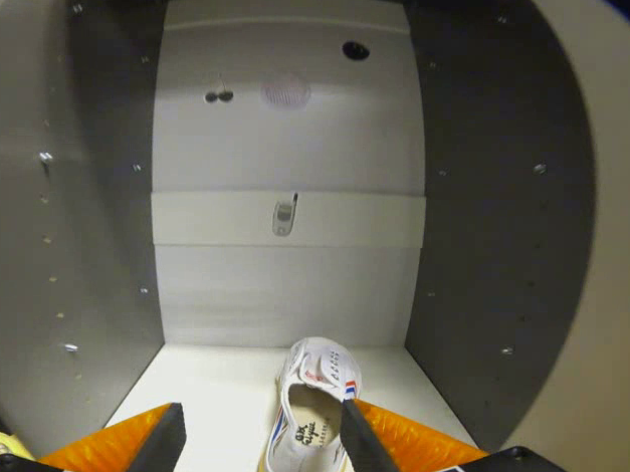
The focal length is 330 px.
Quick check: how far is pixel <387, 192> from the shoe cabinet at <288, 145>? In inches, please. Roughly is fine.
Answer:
The distance is about 5 in.
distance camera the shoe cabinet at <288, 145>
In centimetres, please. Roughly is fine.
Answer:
The depth is 38 cm.
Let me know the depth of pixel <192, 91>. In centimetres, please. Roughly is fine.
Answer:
Roughly 36 cm from the viewpoint.
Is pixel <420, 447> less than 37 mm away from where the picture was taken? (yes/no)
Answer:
No.
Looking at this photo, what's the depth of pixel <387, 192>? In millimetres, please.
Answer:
I'd estimate 395 mm.
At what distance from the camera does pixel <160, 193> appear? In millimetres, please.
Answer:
Maybe 373 mm.
